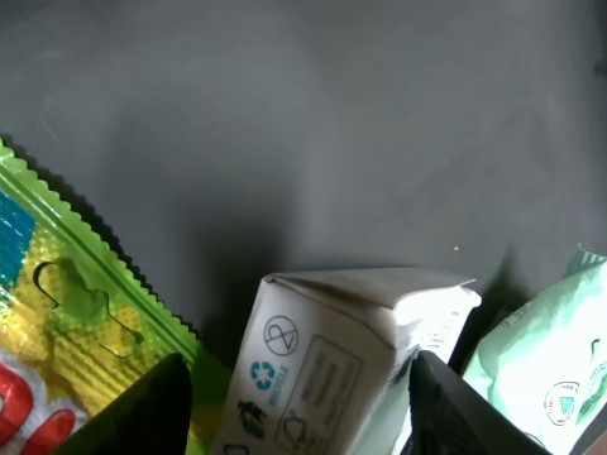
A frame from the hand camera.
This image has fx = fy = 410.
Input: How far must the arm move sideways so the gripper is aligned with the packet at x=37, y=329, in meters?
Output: 0.05 m left
